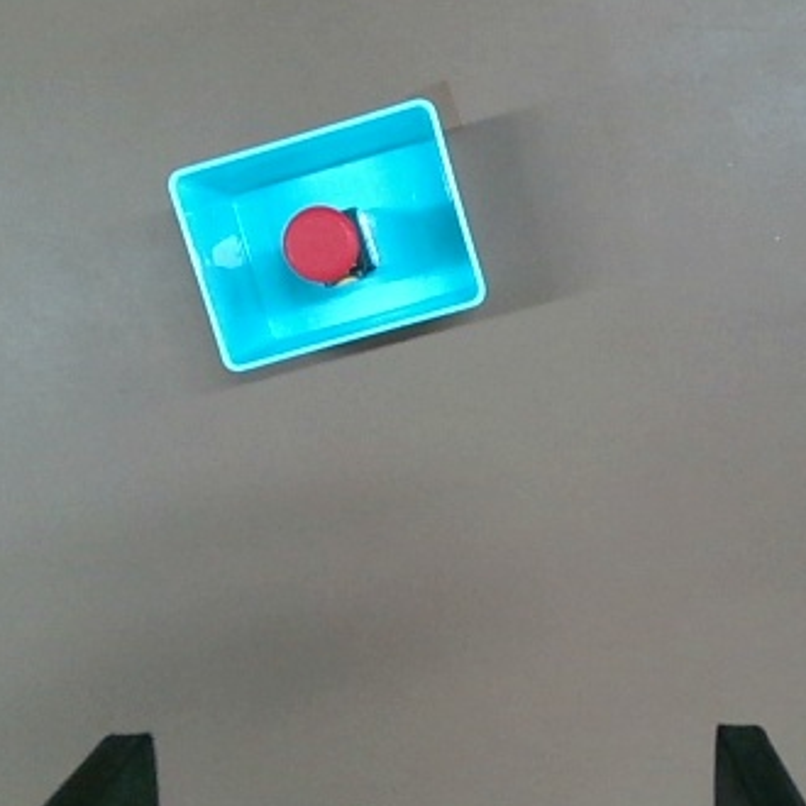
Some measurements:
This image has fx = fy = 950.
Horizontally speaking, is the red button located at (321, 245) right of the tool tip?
No.
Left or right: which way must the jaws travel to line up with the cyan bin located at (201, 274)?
Left.
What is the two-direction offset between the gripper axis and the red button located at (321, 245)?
8.1 centimetres left, 10.9 centimetres up.
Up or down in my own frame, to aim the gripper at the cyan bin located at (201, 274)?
Up.
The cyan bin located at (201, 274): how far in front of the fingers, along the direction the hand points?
33.6 centimetres.
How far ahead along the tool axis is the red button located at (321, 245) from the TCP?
32.5 centimetres.
